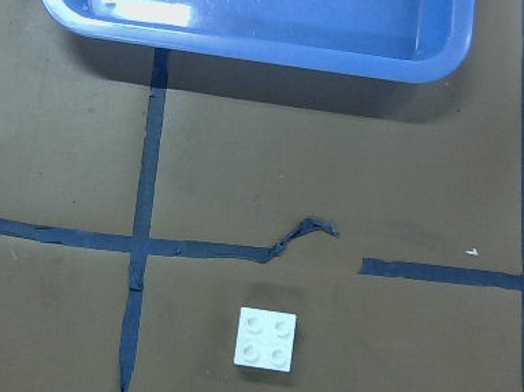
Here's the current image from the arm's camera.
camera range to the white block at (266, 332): 0.356 meters
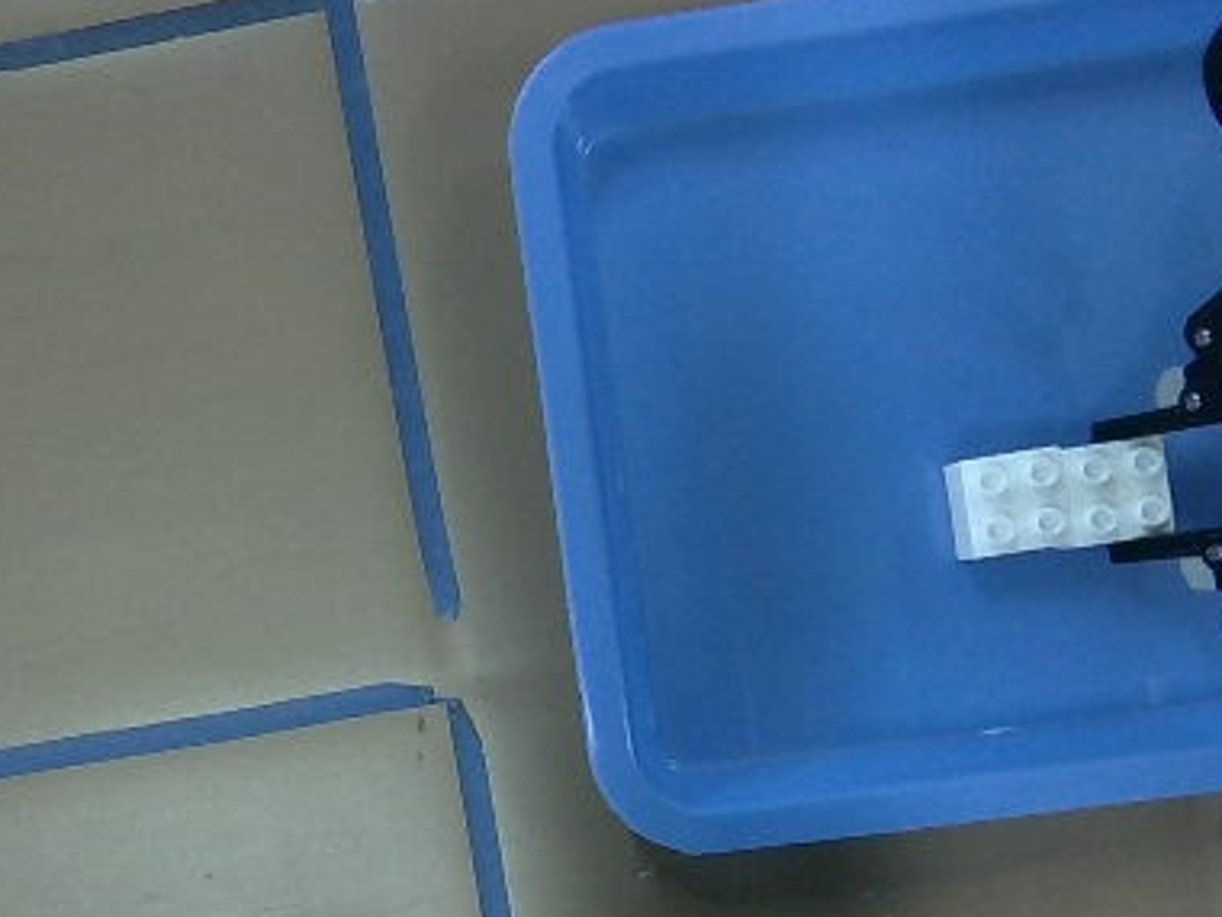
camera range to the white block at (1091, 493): 0.479 meters
